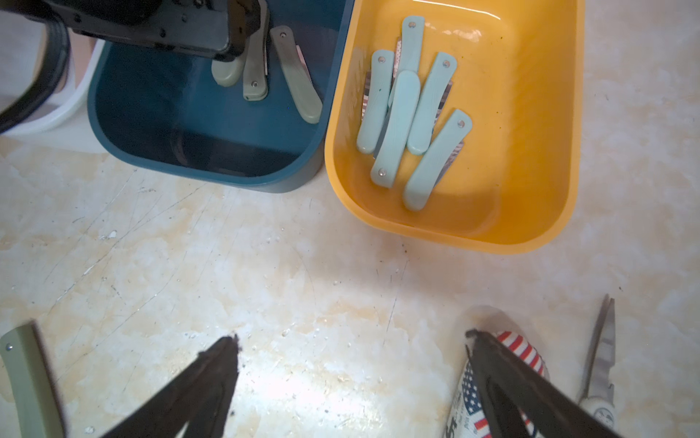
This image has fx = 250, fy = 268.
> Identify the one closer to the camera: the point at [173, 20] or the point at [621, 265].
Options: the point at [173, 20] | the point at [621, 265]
the point at [173, 20]
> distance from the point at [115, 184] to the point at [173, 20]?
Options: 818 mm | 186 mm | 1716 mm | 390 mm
186 mm
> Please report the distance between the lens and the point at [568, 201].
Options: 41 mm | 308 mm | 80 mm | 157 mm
157 mm
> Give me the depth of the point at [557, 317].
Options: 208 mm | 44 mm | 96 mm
208 mm
